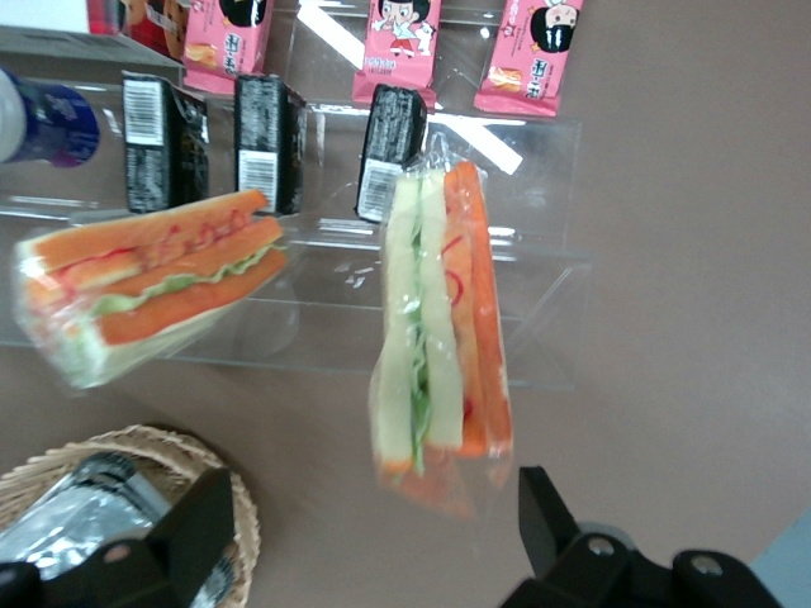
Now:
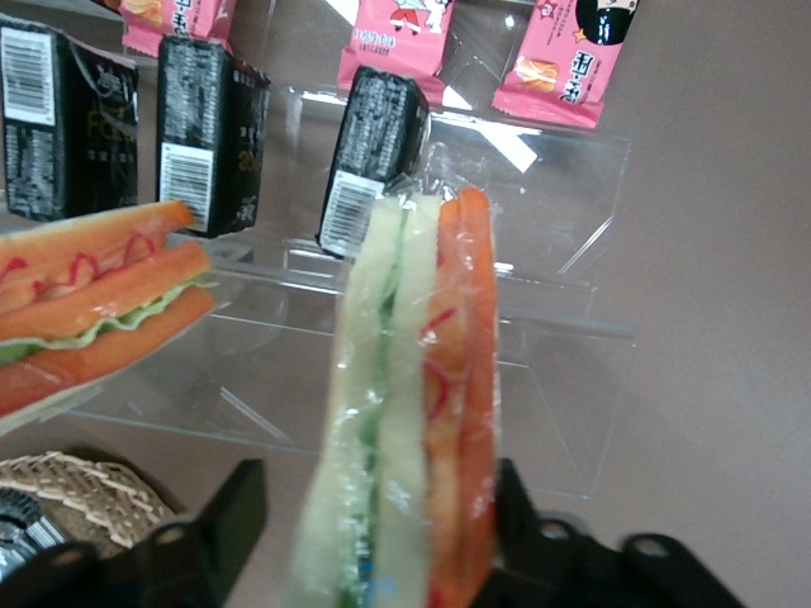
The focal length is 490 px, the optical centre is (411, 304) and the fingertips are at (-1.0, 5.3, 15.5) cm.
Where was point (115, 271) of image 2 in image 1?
[226, 236]
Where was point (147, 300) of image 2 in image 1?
[247, 255]
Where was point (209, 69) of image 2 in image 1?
[272, 95]
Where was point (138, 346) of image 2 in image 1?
[245, 286]
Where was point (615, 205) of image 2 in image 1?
[574, 172]
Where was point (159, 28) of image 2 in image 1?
[213, 70]
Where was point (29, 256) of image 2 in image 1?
[180, 224]
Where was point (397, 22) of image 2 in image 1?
[395, 49]
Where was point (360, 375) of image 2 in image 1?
[404, 283]
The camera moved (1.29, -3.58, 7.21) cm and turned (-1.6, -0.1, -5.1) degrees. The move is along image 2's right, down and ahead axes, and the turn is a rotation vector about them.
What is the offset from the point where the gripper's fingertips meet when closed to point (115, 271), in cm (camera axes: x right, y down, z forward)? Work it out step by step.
In image 1: (226, 236)
Lens distortion: small
With the camera's turn undone = (226, 236) rotated by (1.6, 0.1, 5.1) degrees = (234, 206)
Parallax in x = 234 − 115 = 119 px
Pixels from centre = 234 − 411 = -177 px
Depth = (focal length × move right − pixels from centre × move ahead) / parallax = (490 × 1.29 − (-177) × 7.21) / 119 = (632.1 − (-1276.17)) / 119 = 1908.27 / 119 = 16.0 cm
Right of the camera = (x − centre x) × depth / focal length = (115 − 411) × 16.0 / 490 = -9.7 cm
Down from the camera = (y − centre y) × depth / focal length = (271 − 304) × 16.0 / 490 = -1.1 cm
Offset = (right, down, depth) − fingertips = (-9.7, -1.1, 16.0) − (-1.0, 5.3, 15.5) = (-8.7, -6.4, 0.5) cm
Is that point where the fingertips would close? no
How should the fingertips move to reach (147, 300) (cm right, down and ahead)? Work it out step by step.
In image 1: (247, 255)
Lens distortion: small
With the camera's turn undone = (247, 255) rotated by (1.6, 0.1, 5.1) degrees = (253, 227)
Parallax in x = 253 − 147 = 106 px
Pixels from centre = 253 − 411 = -158 px
Depth = (focal length × move right − pixels from centre × move ahead) / parallax = (490 × 1.29 − (-158) × 7.21) / 106 = (632.1 − (-1139.18)) / 106 = 1771.28 / 106 = 16.7 cm
Right of the camera = (x − centre x) × depth / focal length = (147 − 411) × 16.7 / 490 = -9.0 cm
Down from the camera = (y − centre y) × depth / focal length = (300 − 304) × 16.7 / 490 = -0.1 cm
Offset = (right, down, depth) − fingertips = (-9.0, -0.1, 16.7) − (-1.0, 5.3, 15.5) = (-8.0, -5.4, 1.2) cm
Is that point where the fingertips would close? no
